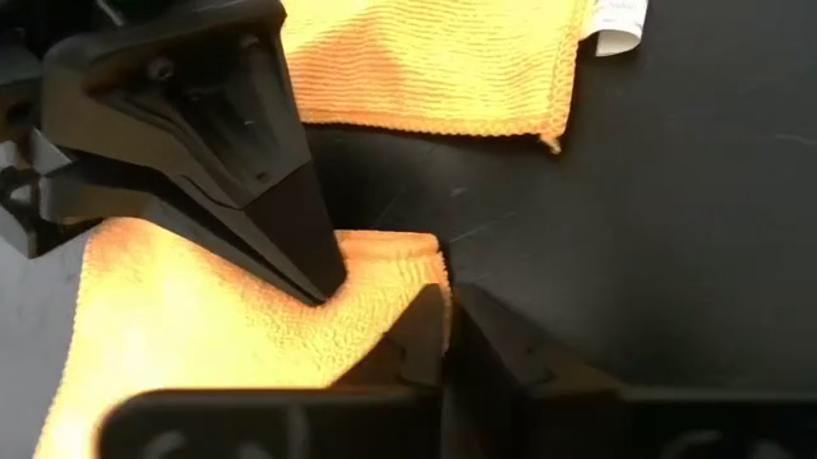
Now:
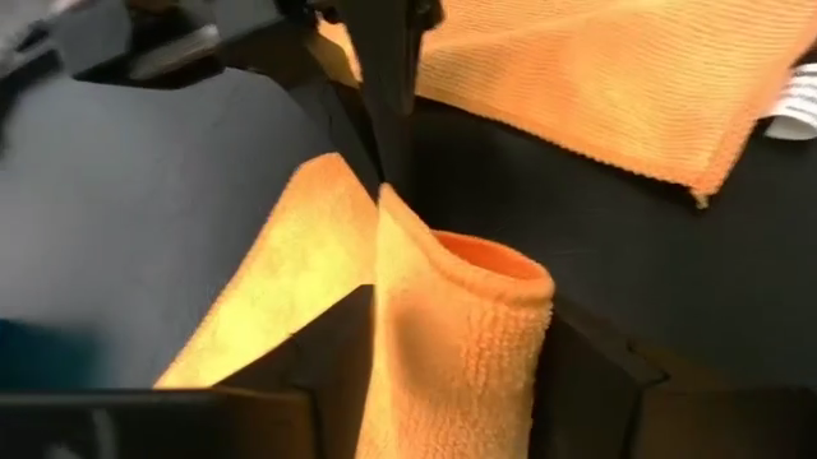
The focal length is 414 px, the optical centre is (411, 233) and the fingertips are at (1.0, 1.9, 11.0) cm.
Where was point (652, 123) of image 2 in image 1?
[486, 76]
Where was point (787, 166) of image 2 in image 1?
[624, 81]
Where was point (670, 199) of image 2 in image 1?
[525, 152]
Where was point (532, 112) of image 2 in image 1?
[366, 103]
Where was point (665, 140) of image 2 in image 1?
[503, 91]
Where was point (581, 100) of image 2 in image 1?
[409, 74]
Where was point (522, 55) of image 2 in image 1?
[337, 45]
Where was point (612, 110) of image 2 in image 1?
[442, 75]
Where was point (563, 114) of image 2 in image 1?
[396, 94]
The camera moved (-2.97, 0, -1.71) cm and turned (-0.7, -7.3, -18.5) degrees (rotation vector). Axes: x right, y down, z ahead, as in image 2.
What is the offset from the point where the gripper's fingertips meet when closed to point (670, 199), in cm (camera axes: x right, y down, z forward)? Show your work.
Same point in image 1: (525, 152)
Lens distortion: small
With the camera's turn undone = (525, 152) rotated by (0.7, 7.3, 18.5) degrees = (606, 194)
Disparity in x = 606 - 670 = -64 px
Pixels from centre = 606 - 411 = 195 px
Depth = (focal length × move right - pixels from centre × move ahead) / disparity = (414 × (-2.97) - 195 × (-1.71)) / (-64) = (-1229.58 - (-333.45)) / (-64) = -896.13 / (-64) = 14.0 cm
Right of the camera ≈ 8.9 cm
Down from the camera ≈ -1.2 cm
From the fingertips = (right, down, depth) - fingertips = (8.9, -1.2, 14.0) - (1.0, 1.9, 11.0) = (7.9, -3.1, 3.0) cm
Would the fingertips close on that exact spot? no
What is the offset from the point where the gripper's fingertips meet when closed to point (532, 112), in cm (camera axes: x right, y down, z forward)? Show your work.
Same point in image 1: (366, 103)
Lens distortion: small
With the camera's turn undone = (366, 103) rotated by (0.7, 7.3, 18.5) degrees = (462, 98)
Disparity in x = 462 - 532 = -70 px
Pixels from centre = 462 - 411 = 51 px
Depth = (focal length × move right - pixels from centre × move ahead) / disparity = (414 × (-2.97) - 51 × (-1.71)) / (-70) = (-1229.58 - (-87.21)) / (-70) = -1142.37 / (-70) = 16.3 cm
Right of the camera = (x - centre x) × depth / focal length = (532 - 411) × 16.3 / 414 = 4.8 cm
Down from the camera = (y - centre y) × depth / focal length = (112 - 233) × 16.3 / 414 = -4.8 cm
From the fingertips = (right, down, depth) - fingertips = (4.8, -4.8, 16.3) - (1.0, 1.9, 11.0) = (3.8, -6.7, 5.3) cm
Would the fingertips close on that exact spot? no
